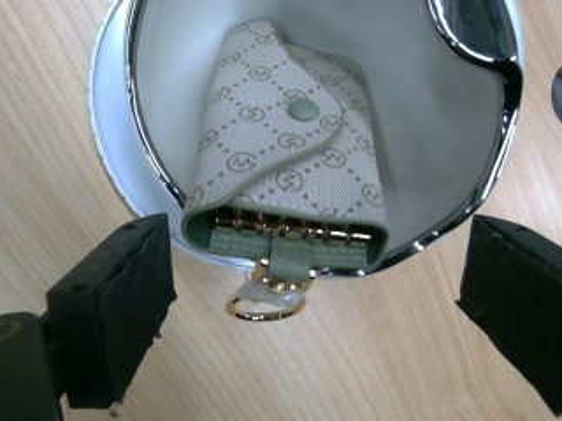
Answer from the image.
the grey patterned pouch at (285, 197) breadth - 5.6 cm
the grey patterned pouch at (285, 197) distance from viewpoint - 11.1 cm
